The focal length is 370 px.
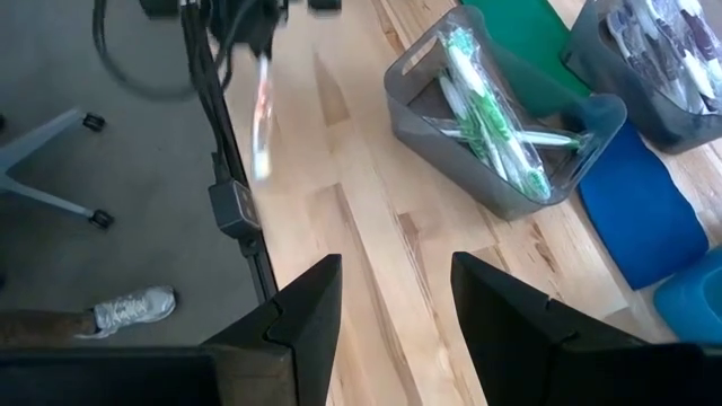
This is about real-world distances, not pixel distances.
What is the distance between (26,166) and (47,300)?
52.3cm

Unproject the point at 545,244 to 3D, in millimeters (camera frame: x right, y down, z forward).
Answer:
(182, 43, 374)

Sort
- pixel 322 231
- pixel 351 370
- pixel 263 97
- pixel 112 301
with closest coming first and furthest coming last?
pixel 351 370
pixel 322 231
pixel 263 97
pixel 112 301

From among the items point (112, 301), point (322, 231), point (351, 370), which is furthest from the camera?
point (112, 301)

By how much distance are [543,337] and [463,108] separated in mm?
355

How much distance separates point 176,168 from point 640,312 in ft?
4.490

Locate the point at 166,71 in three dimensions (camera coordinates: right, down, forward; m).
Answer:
(-0.798, -0.519, 1.442)

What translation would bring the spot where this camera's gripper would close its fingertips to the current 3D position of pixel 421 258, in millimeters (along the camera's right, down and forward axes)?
(44, 39, 264)

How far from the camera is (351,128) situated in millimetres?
422

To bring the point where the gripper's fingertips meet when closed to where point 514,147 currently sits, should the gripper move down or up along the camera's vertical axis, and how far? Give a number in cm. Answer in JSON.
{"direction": "up", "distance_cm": 7.2}

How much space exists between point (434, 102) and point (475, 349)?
364 mm

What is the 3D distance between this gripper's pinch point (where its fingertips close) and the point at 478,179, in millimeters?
257

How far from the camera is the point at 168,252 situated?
121.7 centimetres

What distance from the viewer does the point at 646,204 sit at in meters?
0.380

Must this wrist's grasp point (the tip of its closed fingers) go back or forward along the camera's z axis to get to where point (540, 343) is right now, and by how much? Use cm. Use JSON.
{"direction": "back", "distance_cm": 4.8}

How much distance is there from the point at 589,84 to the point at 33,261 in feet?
5.387

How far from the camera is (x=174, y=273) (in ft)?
3.922

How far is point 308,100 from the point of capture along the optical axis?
434 mm

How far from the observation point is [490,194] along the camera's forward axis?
354 mm

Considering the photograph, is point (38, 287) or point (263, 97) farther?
point (38, 287)

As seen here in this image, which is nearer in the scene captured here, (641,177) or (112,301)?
(641,177)

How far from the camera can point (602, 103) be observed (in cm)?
34.7

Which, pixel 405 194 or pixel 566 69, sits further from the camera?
pixel 566 69

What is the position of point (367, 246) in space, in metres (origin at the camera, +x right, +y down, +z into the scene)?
(0.000, 0.045, 0.379)

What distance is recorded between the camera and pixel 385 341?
0.350m

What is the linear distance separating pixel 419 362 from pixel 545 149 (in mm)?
257

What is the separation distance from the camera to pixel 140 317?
1.099 m
